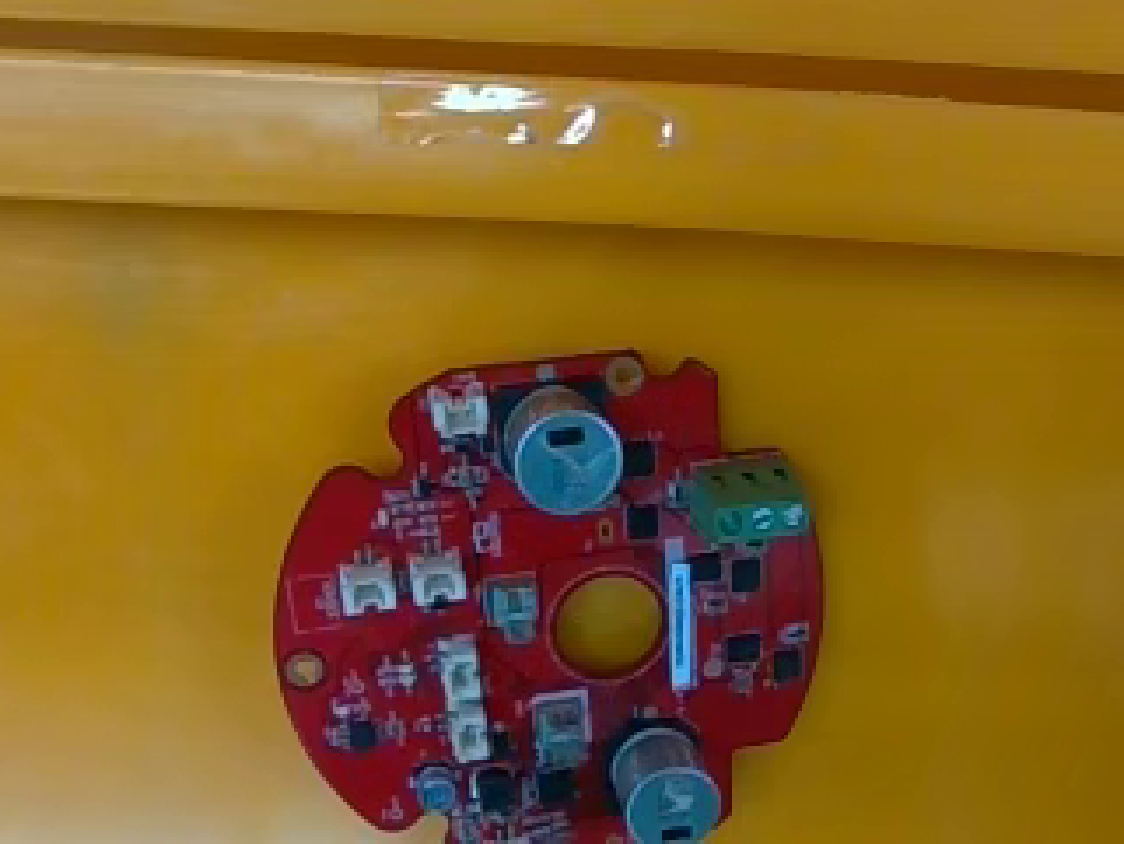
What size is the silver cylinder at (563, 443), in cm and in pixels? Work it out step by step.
Actual span ~ 2.0 cm
Opposite edges: (563, 386), (563, 513)
Apparent span = 513 - 386 = 127 px
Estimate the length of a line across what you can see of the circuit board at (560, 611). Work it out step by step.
Actual span ~ 9.1 cm
Opposite edges: (282, 673), (819, 554)
Apparent span = sqrt((819 - 282)**2 + (673 - 554)**2) = 550 px
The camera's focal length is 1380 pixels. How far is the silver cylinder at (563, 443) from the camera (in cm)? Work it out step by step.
Distance = focal length * actual span / apparent span = 1380 * 2.0 / 127 = 21.7 cm
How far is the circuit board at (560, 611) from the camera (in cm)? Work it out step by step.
Distance = focal length * actual span / apparent span = 1380 * 9.1 / 550 = 22.8 cm
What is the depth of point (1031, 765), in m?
0.253
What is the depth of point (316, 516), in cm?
21.6
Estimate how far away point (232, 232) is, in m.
0.210
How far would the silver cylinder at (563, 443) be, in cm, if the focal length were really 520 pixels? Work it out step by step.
Distance = focal length * actual span / apparent span = 520 * 2.0 / 127 = 8.2 cm
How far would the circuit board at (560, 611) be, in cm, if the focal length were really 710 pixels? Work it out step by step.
Distance = focal length * actual span / apparent span = 710 * 9.1 / 550 = 11.7 cm
